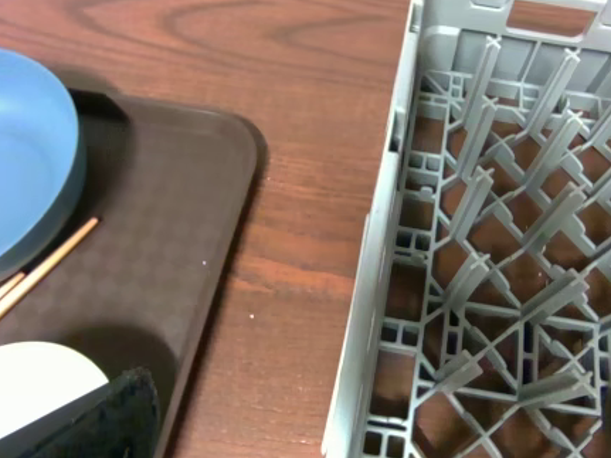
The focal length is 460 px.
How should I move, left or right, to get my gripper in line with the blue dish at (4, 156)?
left
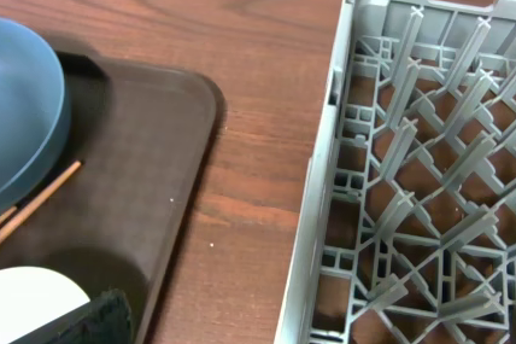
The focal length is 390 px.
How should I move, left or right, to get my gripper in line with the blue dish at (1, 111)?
left
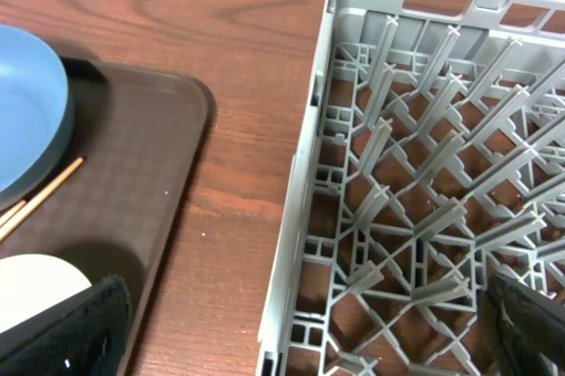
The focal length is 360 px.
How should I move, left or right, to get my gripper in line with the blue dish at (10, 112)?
left
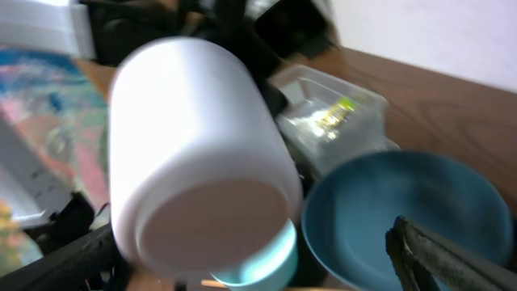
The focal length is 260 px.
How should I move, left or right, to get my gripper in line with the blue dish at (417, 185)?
right
